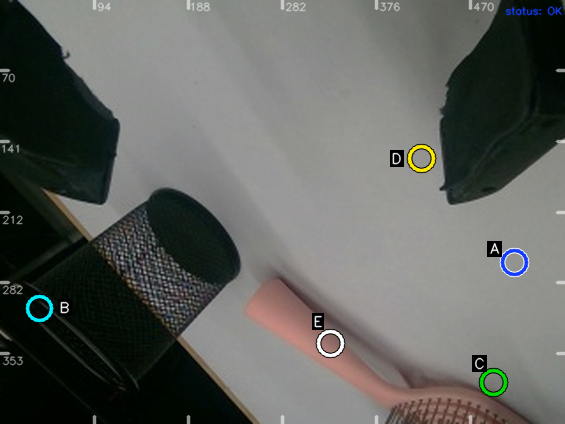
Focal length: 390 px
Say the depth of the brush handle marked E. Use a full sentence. The depth of the brush handle marked E is 22.9 cm.
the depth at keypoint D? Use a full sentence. Keypoint D has a depth from the camera of 14.1 cm.
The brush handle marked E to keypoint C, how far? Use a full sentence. The actual distance between the brush handle marked E and keypoint C is close to 9.0 cm.
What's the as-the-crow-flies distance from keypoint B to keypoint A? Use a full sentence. The 3D distance between keypoint B and keypoint A comes to 25.1 cm.
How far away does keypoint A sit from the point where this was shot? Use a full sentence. In this image, the depth of keypoint A is roughly 14.3 cm.
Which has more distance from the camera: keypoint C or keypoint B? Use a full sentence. Given keypoint B and keypoint C, the farther one from the lens is keypoint B.
